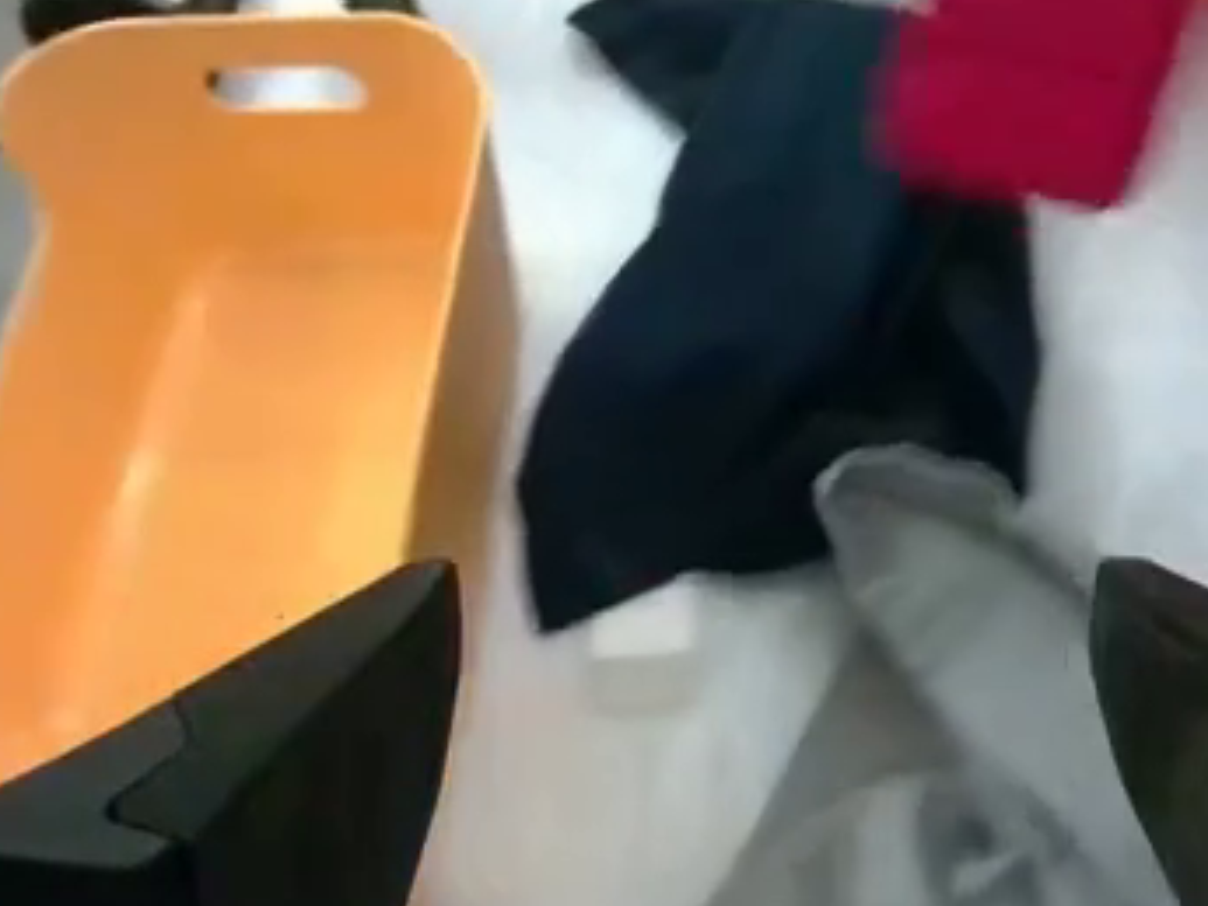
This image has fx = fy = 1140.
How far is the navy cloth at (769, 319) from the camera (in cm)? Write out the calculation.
Physical size ≈ 16.9 cm
Endpoints: (599, 300), (1037, 351)
Size in pixels = sqrt((1037 - 599)^2 + (351 - 300)^2) = 441 px
Distance from the camera = focal length * physical size / size in pixels = 1140 * 16.9 / 441 = 43.7 cm
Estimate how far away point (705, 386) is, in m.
0.425
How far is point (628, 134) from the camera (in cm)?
50.7
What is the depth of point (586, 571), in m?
0.408
